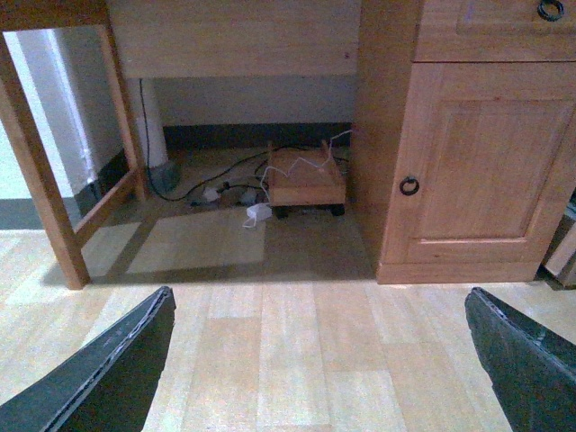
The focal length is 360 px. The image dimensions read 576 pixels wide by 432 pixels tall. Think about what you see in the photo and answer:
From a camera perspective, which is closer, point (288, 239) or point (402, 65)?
point (402, 65)

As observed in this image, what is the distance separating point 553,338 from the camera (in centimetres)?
7.7

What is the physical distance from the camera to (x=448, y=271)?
2.981ft

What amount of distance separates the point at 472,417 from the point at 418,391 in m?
0.095

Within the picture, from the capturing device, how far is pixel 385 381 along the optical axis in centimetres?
68.5

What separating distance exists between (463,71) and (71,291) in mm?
1026

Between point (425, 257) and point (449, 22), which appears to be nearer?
point (449, 22)

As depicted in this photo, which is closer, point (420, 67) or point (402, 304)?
point (420, 67)

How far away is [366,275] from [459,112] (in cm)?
45.8

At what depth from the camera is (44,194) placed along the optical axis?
2.539 feet

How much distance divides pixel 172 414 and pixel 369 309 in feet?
1.560

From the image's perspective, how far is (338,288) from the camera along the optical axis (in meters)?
0.915

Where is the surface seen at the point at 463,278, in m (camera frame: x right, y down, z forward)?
(0.450, 0.150, 0.917)

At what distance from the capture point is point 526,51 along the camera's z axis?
0.658 m

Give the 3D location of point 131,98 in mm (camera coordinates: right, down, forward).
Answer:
(-509, -397, 1159)

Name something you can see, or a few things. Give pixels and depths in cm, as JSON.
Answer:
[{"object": "cupboard door", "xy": [477, 162], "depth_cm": 77.0}]

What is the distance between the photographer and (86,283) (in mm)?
928

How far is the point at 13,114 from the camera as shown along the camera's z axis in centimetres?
68.8
